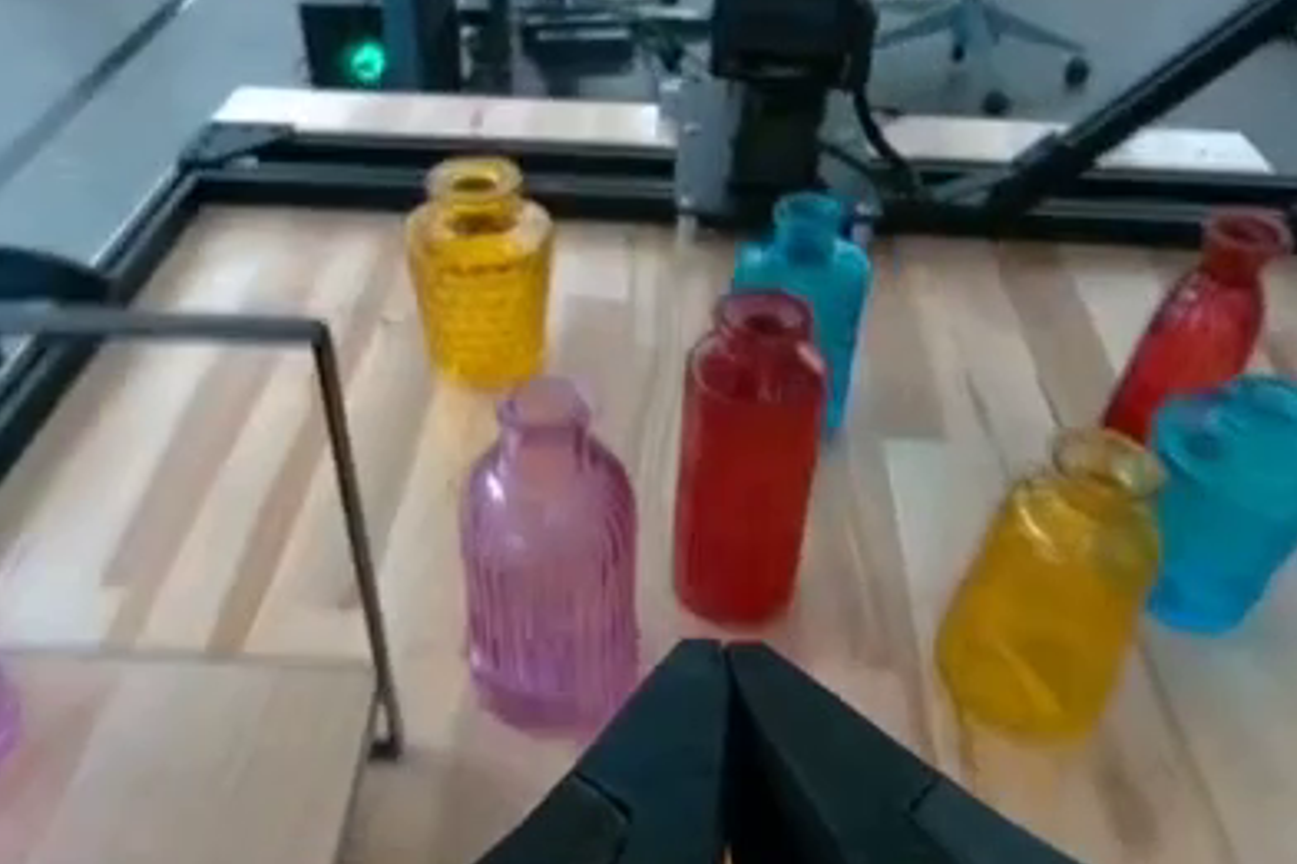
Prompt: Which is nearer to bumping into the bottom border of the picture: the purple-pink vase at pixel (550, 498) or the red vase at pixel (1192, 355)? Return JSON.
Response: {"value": "the purple-pink vase"}

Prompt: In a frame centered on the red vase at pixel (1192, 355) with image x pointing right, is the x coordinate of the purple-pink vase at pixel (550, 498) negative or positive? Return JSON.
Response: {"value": "negative"}

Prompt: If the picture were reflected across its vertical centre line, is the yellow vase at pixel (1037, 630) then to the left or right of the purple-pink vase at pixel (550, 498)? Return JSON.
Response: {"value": "left"}

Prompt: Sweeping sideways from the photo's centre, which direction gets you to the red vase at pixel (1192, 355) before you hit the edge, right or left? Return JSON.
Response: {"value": "right"}

